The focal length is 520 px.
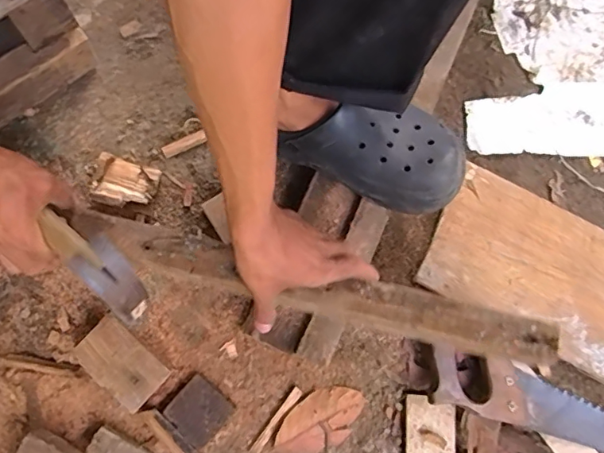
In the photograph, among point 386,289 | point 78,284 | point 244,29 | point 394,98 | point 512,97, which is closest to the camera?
point 244,29

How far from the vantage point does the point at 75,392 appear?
582mm

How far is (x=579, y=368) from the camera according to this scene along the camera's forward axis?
634mm

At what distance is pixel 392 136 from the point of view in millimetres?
563

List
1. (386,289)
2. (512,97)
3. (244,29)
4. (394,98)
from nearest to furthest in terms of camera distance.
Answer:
(244,29) < (394,98) < (386,289) < (512,97)

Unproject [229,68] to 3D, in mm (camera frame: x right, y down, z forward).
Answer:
(-45, -98, 317)

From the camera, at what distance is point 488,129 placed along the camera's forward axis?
0.704m

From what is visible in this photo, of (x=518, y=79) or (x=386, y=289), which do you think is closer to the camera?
(x=386, y=289)

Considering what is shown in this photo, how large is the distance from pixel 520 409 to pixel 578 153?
13.21 inches

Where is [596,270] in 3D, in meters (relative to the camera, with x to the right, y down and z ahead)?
(0.359, 0.053, 0.660)

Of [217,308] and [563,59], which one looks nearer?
[217,308]

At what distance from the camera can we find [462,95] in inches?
28.53

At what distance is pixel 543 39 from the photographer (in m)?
0.724

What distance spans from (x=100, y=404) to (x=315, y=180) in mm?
362

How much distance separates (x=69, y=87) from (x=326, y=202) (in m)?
0.363

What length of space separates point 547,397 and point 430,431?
0.143 meters

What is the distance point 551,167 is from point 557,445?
338 millimetres

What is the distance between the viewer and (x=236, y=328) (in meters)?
0.613

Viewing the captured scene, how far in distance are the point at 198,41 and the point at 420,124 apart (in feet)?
1.065

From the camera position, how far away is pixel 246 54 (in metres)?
0.312

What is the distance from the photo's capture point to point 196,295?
2.019ft

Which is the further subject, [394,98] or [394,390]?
[394,390]

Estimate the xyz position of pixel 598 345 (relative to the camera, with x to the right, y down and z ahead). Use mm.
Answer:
(346, 139, 636)
